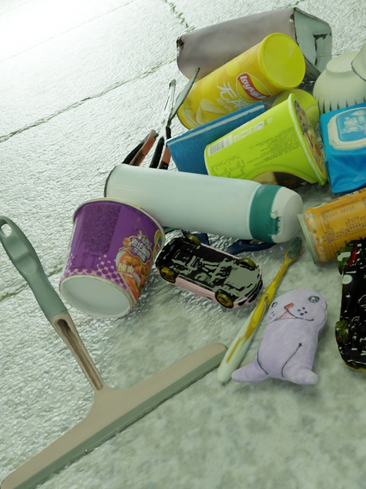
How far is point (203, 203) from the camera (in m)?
0.671
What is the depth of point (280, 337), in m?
0.549
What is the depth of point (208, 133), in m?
0.795
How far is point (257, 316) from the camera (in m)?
0.616
